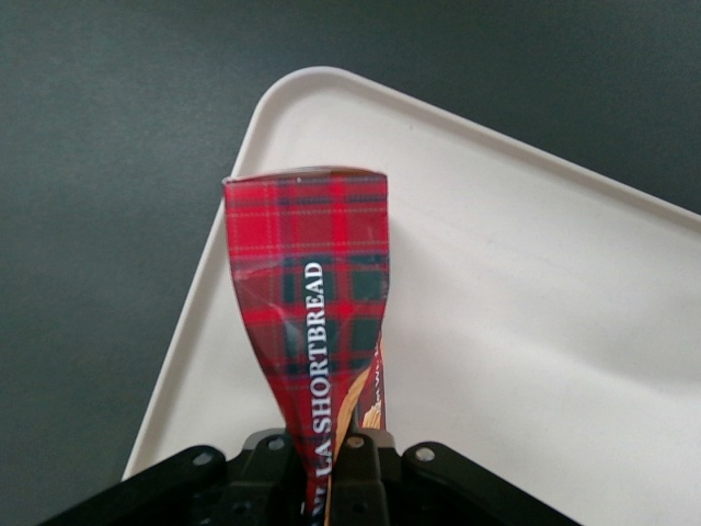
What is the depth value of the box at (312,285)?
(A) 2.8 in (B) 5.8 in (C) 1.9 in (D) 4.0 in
D

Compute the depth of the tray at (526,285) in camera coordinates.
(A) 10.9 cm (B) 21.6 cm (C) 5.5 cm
B

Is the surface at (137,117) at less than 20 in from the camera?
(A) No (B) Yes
B

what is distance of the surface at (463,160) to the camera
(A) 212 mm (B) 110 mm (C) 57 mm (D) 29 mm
A

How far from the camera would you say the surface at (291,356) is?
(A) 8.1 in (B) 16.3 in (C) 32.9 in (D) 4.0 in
D

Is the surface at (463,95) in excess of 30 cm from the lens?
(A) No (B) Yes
A

